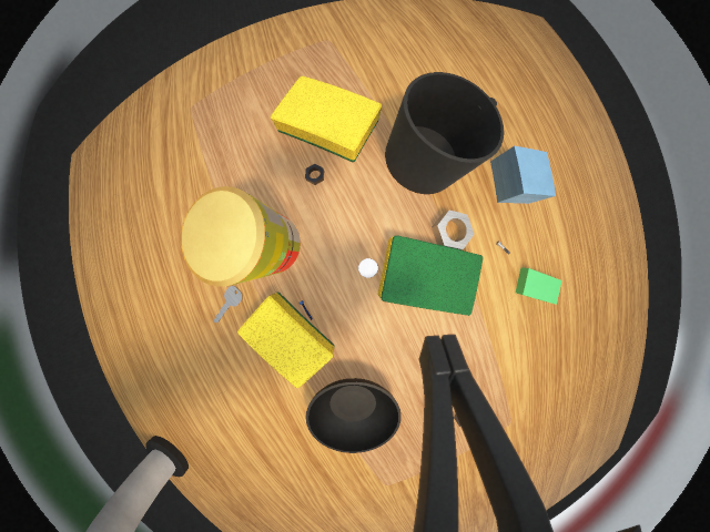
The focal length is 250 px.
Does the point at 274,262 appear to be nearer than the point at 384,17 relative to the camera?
Yes

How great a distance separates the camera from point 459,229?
262 mm

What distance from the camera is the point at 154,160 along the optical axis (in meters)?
0.25

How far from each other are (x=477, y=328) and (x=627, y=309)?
0.42m

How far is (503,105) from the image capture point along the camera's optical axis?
0.859ft

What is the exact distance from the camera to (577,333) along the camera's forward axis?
279 mm

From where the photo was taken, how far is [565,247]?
0.892 feet

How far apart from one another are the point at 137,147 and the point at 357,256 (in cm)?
38.9

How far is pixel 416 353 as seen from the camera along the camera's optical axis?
0.27 metres

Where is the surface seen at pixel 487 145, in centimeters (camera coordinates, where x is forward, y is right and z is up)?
(18.2, 11.9, 10.8)

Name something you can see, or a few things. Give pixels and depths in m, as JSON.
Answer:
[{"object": "coin", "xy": [367, 267], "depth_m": 0.262}, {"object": "sponge", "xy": [429, 276], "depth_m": 0.234}, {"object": "bowl", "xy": [353, 416], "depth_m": 0.267}, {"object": "can", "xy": [236, 238], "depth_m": 0.139}, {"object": "mug", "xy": [447, 126], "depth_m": 0.234}, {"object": "nut", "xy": [462, 228], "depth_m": 0.256}]

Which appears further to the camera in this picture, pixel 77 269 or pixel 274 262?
pixel 77 269

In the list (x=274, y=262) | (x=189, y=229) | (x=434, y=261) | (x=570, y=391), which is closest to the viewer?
(x=189, y=229)

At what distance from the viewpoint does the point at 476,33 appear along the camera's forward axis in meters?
0.26

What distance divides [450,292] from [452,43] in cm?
38.0

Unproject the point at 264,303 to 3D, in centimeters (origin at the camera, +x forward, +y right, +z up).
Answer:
(23.0, -8.9, -3.6)

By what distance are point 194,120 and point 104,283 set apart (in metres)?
0.30

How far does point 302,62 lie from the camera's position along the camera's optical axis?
0.25 m
